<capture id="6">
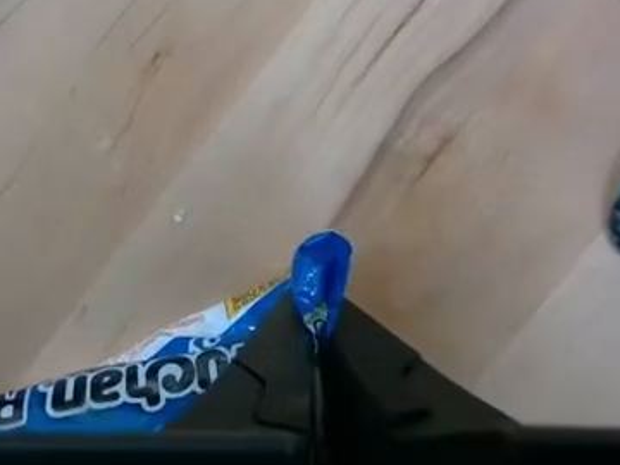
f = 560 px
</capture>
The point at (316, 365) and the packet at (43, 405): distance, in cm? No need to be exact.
6cm
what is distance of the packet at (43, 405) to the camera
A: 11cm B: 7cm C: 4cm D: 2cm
A
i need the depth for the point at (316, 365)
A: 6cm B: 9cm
B
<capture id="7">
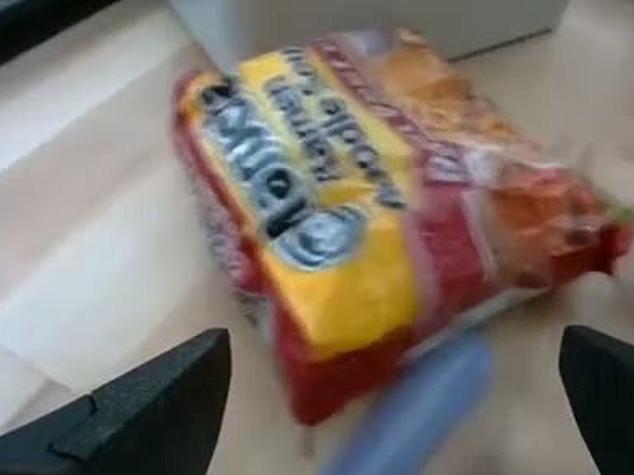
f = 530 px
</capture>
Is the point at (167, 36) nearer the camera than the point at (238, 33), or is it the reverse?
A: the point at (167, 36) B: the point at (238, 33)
B
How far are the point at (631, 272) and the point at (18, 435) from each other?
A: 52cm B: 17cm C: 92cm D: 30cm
B
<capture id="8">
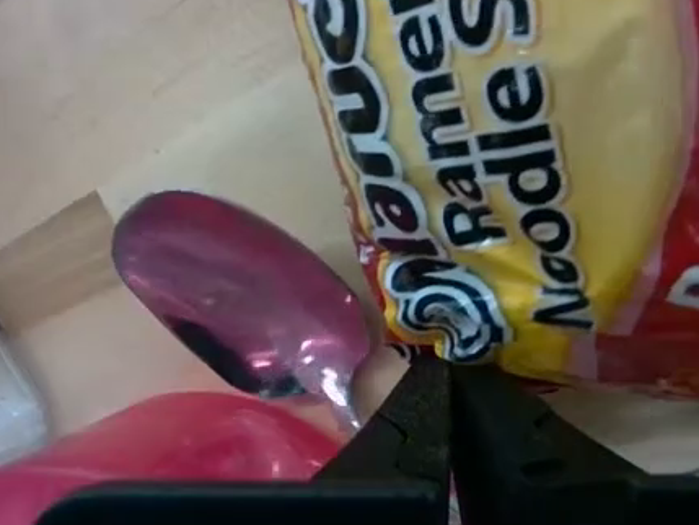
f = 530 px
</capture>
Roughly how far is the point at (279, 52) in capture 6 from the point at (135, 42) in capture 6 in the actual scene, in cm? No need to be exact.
3cm
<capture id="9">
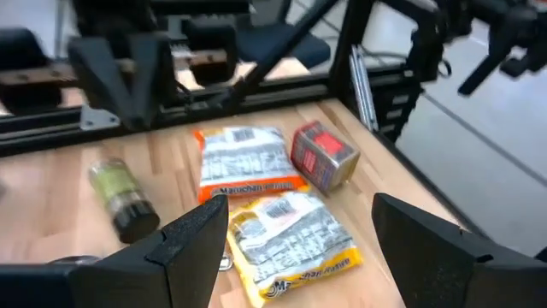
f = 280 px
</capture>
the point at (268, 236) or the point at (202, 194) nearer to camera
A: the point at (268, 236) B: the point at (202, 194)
A
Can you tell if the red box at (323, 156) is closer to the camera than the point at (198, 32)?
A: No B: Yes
A
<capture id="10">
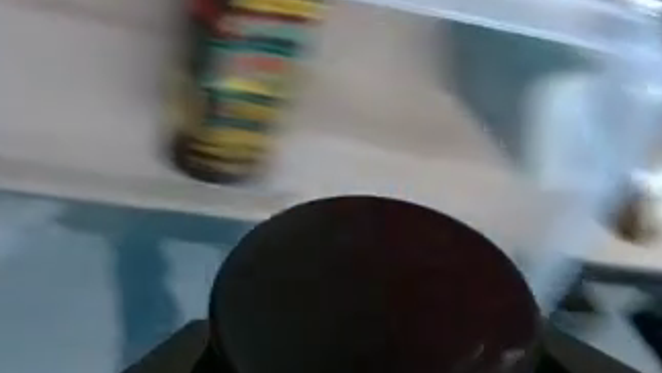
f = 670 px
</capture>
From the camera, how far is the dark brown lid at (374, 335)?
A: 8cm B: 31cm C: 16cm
A
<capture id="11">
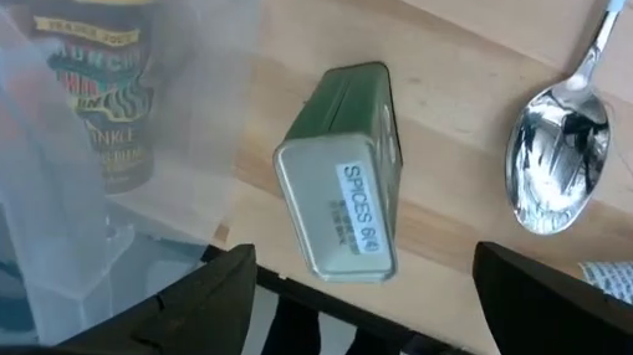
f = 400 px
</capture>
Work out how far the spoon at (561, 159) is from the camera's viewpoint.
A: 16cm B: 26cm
A
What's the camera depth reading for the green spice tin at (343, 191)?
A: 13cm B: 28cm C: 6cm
A
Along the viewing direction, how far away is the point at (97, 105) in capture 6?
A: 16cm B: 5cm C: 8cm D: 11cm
D
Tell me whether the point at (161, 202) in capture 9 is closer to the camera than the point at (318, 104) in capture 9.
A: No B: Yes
B
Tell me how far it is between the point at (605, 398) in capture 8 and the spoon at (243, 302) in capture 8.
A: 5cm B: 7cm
B
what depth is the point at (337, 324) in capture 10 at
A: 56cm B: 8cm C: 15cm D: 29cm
B
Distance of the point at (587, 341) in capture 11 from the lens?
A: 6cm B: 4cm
A
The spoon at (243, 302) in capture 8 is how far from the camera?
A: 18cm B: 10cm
B
